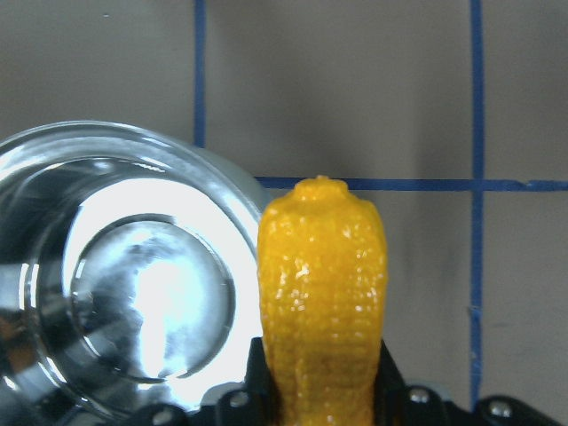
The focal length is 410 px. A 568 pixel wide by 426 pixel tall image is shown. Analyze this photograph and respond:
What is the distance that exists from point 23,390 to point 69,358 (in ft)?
0.117

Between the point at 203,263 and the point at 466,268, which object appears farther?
the point at 466,268

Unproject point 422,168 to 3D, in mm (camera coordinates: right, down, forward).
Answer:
(114, -36, 352)

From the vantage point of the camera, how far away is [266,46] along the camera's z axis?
1.180 feet

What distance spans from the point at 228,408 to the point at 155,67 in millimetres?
330

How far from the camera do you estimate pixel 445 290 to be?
0.351 metres

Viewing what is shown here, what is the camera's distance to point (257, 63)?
360 millimetres

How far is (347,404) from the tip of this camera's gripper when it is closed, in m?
0.035

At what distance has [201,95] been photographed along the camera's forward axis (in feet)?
1.192

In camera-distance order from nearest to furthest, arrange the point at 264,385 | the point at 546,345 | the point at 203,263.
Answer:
the point at 264,385, the point at 203,263, the point at 546,345

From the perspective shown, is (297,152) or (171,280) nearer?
(171,280)

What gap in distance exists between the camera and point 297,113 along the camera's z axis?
358mm

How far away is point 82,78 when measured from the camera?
37.0 centimetres

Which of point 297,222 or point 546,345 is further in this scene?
point 546,345

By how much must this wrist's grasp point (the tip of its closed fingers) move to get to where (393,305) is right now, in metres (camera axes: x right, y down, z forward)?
(0.079, 0.022, 0.194)

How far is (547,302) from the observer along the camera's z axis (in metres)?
0.345

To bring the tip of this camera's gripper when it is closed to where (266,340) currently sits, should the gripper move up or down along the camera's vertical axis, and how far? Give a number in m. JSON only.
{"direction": "up", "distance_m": 0.019}

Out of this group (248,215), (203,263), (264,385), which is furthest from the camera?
(203,263)

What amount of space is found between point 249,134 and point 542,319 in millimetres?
296

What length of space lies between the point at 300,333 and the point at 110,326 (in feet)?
0.819

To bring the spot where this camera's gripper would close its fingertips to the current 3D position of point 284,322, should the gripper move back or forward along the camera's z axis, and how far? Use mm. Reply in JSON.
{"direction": "back", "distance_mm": 37}

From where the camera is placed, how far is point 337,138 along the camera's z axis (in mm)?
356

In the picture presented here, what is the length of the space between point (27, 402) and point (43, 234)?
0.379 ft

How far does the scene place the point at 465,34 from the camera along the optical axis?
1.145ft

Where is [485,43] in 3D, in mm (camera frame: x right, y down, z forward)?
(167, -142, 348)

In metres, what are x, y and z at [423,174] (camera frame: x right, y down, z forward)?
(0.115, -0.031, 0.352)

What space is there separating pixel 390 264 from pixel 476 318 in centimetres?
8.6
